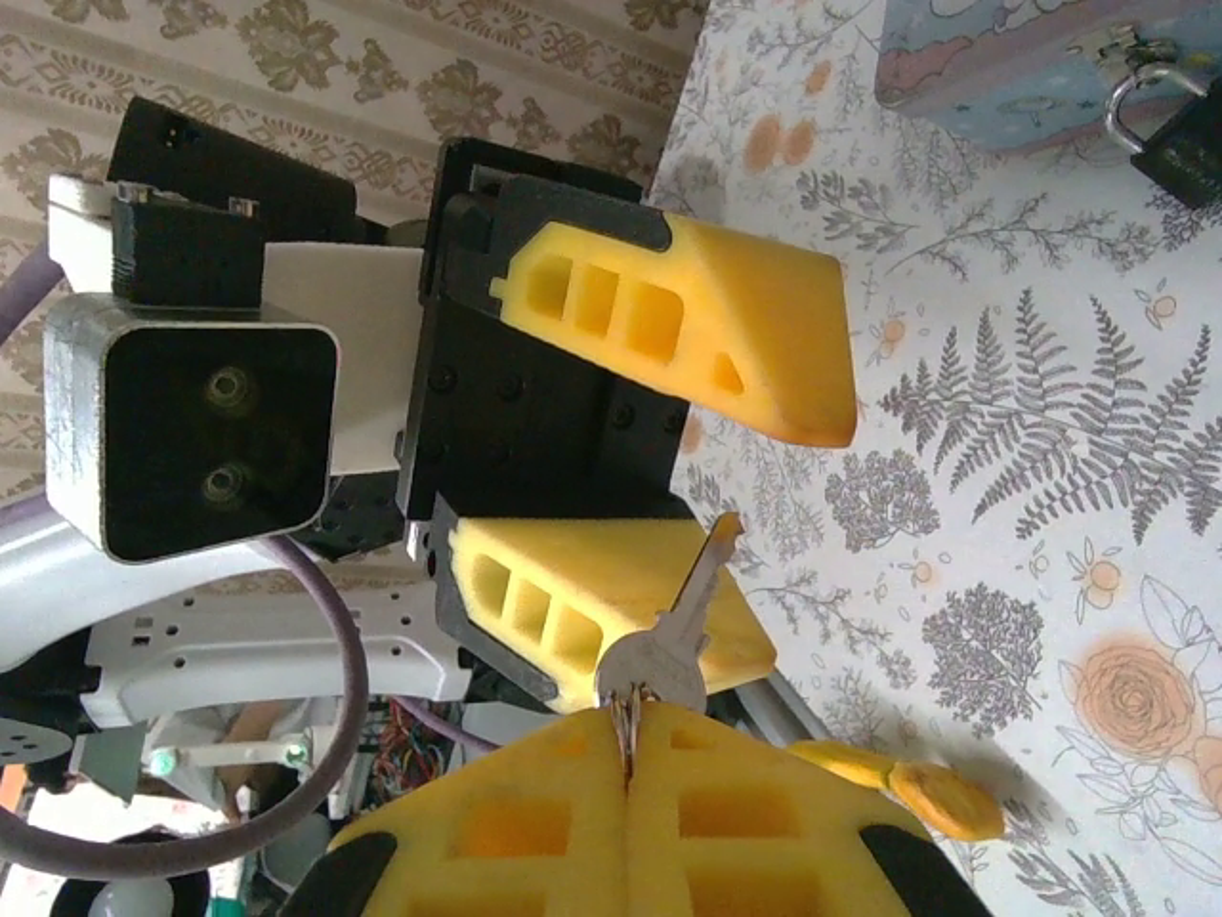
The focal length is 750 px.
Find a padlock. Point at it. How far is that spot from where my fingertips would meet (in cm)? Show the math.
Where the fingertips would meet: at (625, 742), depth ≈ 9.3 cm
Padlock: at (1180, 157), depth ≈ 24.7 cm
Forward = object depth − fingertip depth = 24.7 − 9.3 = 15.4 cm
Right of the fingertips ≈ 18.8 cm
Down from the fingertips ≈ -13.6 cm
Total distance = √(forward² + right² + down²) = √(15.4² + 18.8² + (-13.6)²) = 27.8 cm
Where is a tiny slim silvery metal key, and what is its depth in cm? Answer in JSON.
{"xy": [655, 660], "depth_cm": 10.4}
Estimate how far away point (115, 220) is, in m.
0.118
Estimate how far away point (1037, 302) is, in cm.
31.1
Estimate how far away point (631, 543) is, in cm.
15.7
